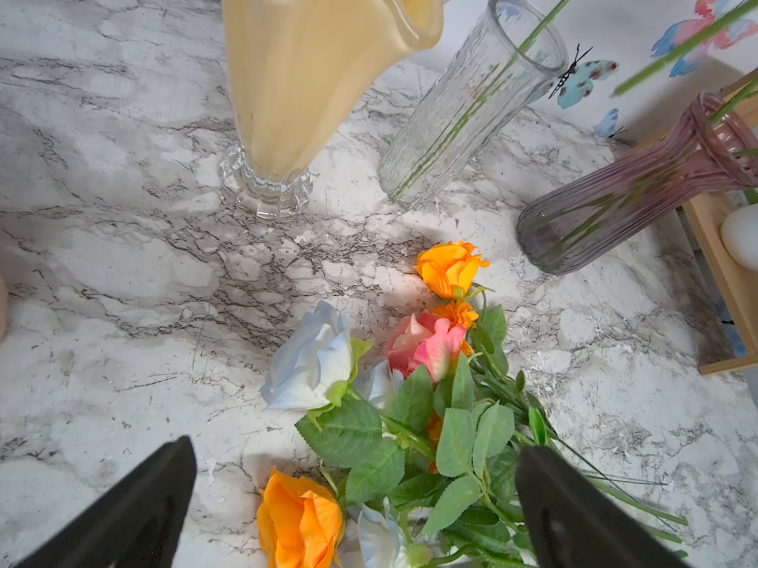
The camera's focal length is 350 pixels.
Question: Is it accurate to tell a viewer of this photo that the pink rose at [424, 342] sits on the left side of the purple vase?
(1) no (2) yes
Answer: (2) yes

Question: If the image is given a quarter turn counterclockwise, would the pink rose at [424, 342] end up below or above the orange rose at [299, 514]?
(1) above (2) below
Answer: (1) above

Question: Starting your eye at the purple vase in the image and moving it to the orange rose at [299, 514], does your gaze move left or right?
(1) left (2) right
Answer: (1) left

Question: Suppose a leash fixed at the camera lets a toy go as far as the orange rose at [299, 514] at most. Could the toy get to the purple vase?
(1) no (2) yes
Answer: (1) no

Question: Does the pale blue-white rose at [313, 361] fail to be farther from the lens than the purple vase?
(1) yes (2) no
Answer: (1) yes

